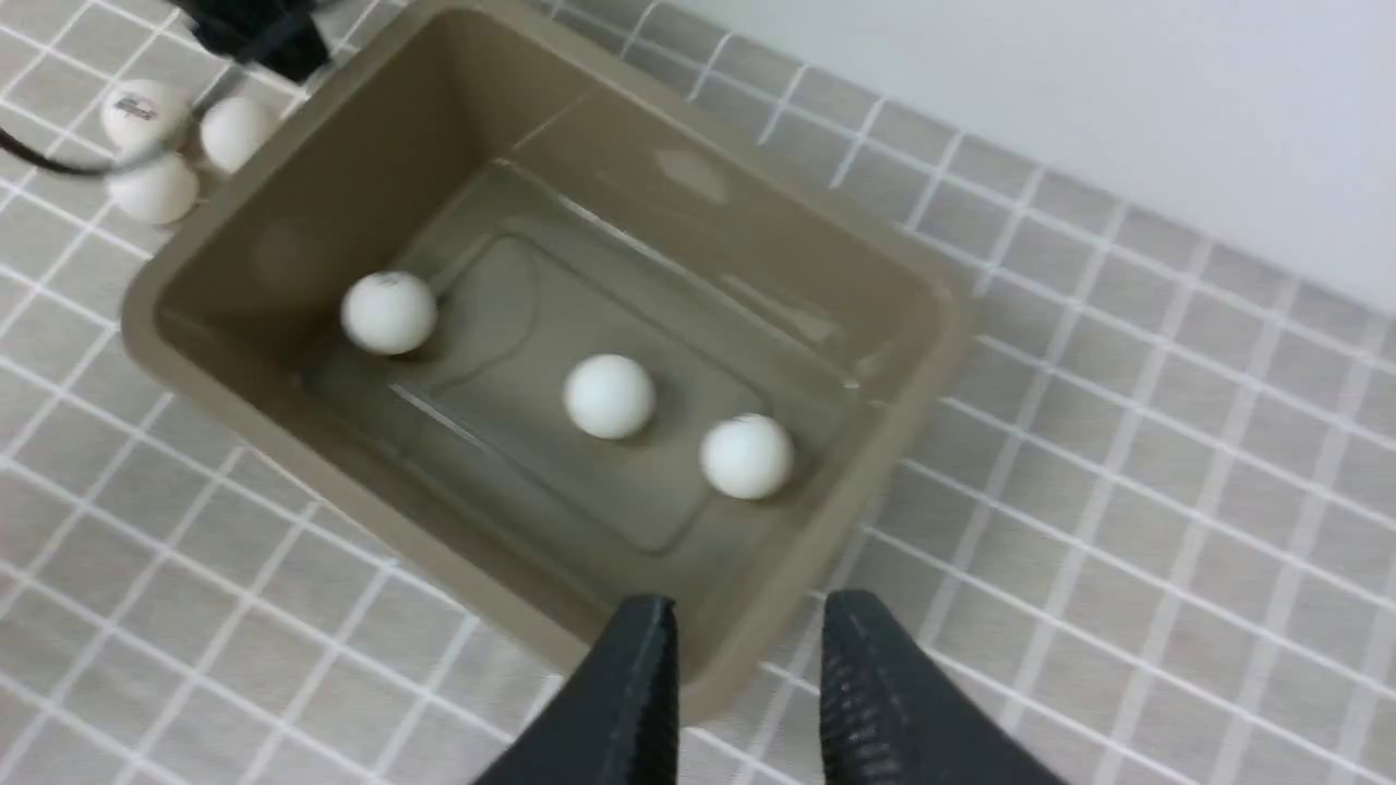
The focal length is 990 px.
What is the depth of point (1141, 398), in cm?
51.0
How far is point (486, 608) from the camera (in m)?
0.374
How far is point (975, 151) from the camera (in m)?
0.561
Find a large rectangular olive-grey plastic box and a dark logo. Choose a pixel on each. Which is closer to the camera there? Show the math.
Large rectangular olive-grey plastic box: at (698, 185), depth ≈ 46.8 cm
Dark logo: at (146, 112), depth ≈ 55.0 cm
Depths: 46.8 < 55.0
Closer: large rectangular olive-grey plastic box
